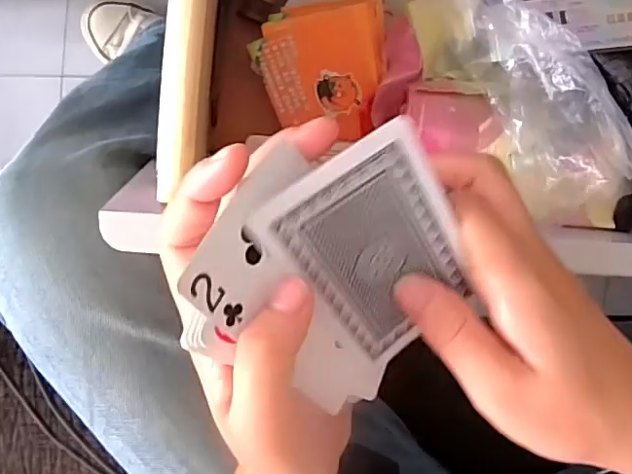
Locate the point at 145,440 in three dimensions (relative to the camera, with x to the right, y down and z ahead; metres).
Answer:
(-0.093, 0.111, 0.305)

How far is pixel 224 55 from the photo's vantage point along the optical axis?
1.048 feet

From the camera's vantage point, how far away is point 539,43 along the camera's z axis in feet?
0.886

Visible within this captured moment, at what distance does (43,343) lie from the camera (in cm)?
28.5

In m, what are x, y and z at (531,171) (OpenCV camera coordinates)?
(0.103, -0.031, 0.274)

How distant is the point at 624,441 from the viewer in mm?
182

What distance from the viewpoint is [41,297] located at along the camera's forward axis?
276mm

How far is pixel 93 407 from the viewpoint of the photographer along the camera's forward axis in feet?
0.977

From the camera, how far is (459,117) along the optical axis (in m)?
0.288

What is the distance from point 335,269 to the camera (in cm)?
19.5

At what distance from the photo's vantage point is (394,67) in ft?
1.034

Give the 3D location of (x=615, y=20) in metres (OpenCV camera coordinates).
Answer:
(0.161, -0.116, 0.279)
